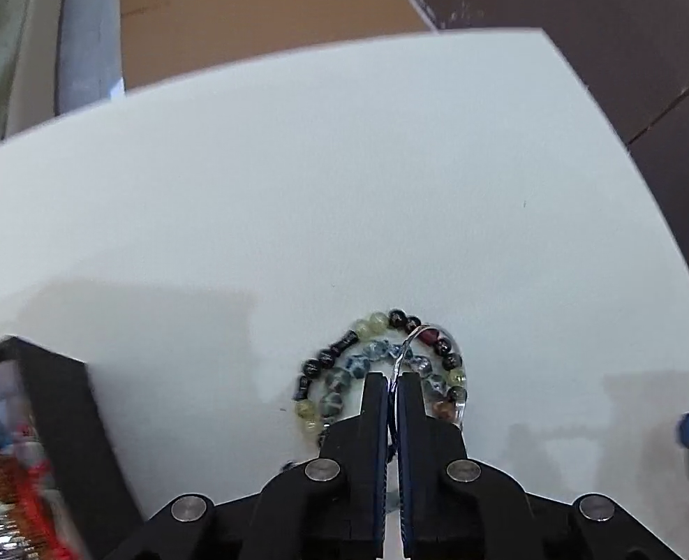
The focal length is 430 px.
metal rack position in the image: No metal rack in view.
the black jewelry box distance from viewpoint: 10.7 centimetres.
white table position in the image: x=245, y=222
